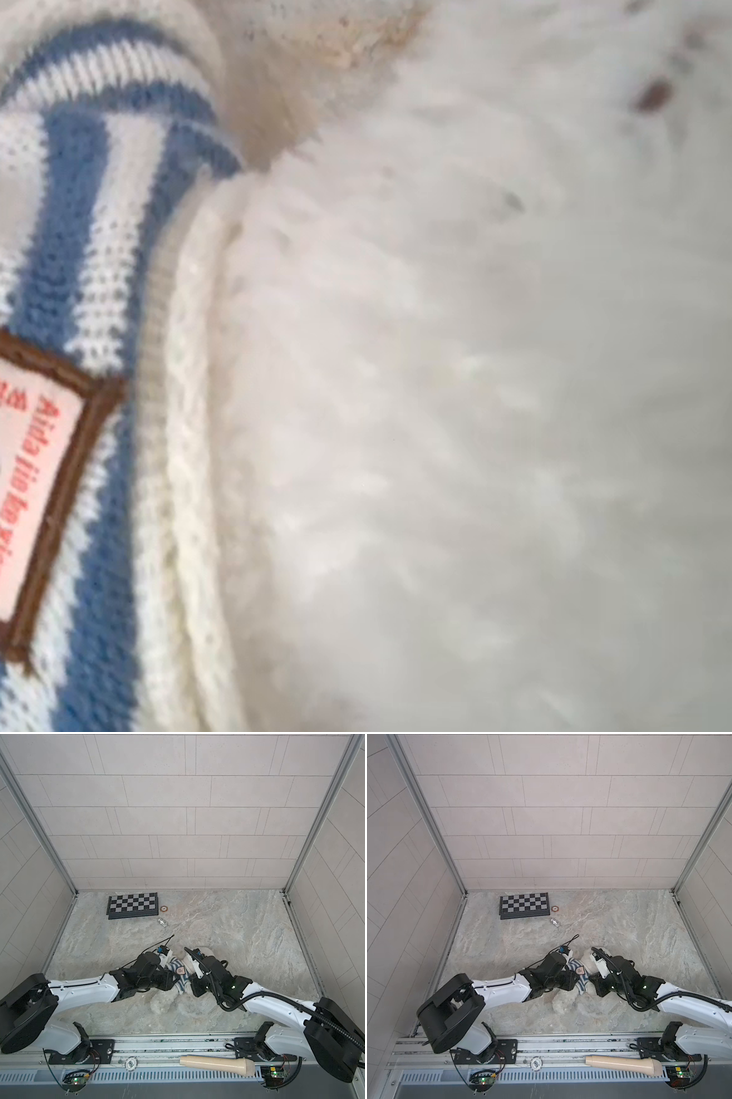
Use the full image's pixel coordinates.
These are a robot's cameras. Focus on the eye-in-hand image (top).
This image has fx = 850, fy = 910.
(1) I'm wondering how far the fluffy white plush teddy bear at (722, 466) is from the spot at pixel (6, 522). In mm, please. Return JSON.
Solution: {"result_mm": 65}
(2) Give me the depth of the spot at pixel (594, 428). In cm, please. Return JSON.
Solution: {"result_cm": 8.1}
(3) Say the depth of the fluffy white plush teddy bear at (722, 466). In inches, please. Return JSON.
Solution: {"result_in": 3.1}
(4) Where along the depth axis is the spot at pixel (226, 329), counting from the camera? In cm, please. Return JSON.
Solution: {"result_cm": 9.7}
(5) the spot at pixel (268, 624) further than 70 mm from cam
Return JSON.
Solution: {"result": true}
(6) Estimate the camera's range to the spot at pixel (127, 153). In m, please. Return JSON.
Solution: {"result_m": 0.111}
